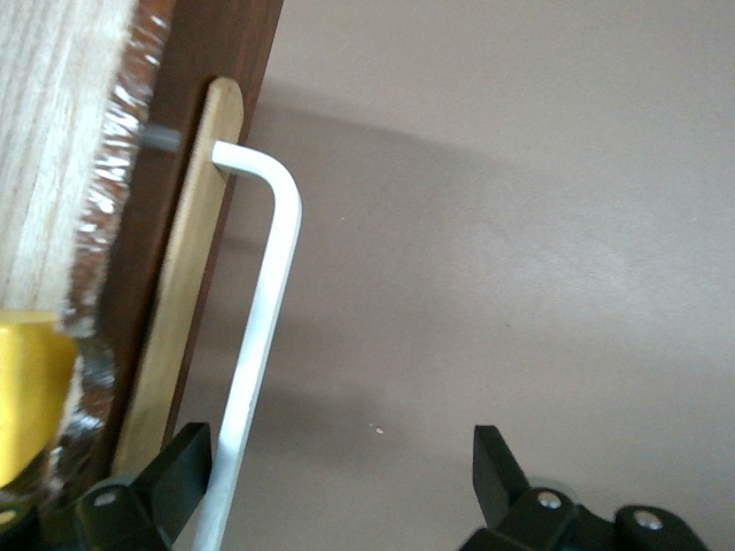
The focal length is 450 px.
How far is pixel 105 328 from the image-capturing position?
0.357ft

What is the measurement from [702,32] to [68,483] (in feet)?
1.313

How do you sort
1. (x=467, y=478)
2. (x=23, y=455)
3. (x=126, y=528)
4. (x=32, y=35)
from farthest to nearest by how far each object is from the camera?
(x=467, y=478) → (x=32, y=35) → (x=23, y=455) → (x=126, y=528)

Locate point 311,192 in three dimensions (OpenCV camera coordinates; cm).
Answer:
(-3.9, -5.8, 29.1)

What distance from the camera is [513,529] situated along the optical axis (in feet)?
0.295

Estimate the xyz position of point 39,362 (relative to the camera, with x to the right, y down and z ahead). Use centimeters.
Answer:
(-9.2, 2.3, 12.2)

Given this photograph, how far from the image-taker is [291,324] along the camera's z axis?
28.9 cm

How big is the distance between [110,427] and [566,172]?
281 millimetres

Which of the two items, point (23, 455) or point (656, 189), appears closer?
point (23, 455)

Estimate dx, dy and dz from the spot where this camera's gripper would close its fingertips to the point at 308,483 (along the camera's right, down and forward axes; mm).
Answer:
(-30, 69, 122)

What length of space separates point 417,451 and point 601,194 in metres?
0.204

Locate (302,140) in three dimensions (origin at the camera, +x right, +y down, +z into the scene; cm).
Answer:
(-4.5, -9.2, 29.2)

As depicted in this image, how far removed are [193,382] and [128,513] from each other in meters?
0.203

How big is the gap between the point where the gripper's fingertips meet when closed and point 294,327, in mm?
135

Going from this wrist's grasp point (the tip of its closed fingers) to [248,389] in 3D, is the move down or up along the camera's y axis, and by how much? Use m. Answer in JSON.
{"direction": "up", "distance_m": 0.028}

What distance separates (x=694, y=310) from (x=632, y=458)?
102 mm

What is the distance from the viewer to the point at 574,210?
28.6 centimetres

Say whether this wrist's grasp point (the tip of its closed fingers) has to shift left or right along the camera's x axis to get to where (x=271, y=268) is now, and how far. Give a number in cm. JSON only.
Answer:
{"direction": "left", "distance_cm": 2.0}

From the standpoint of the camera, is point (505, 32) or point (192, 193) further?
point (505, 32)

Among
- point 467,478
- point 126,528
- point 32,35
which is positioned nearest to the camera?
point 126,528

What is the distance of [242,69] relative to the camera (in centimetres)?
15.9

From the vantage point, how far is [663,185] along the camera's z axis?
28.5 cm

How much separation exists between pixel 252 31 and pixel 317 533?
0.282m

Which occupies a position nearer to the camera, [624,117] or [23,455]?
[23,455]

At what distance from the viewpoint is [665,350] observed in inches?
11.09

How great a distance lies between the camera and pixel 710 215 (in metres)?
0.283

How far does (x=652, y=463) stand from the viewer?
0.918ft
